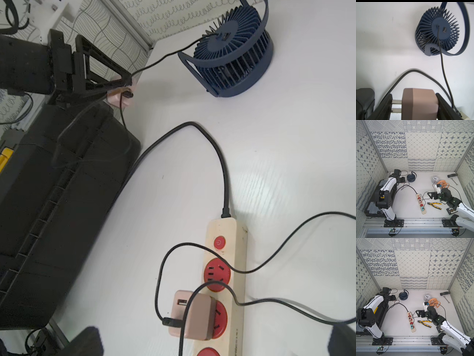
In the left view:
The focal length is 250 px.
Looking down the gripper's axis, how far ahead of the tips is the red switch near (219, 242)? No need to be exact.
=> around 0.19 metres
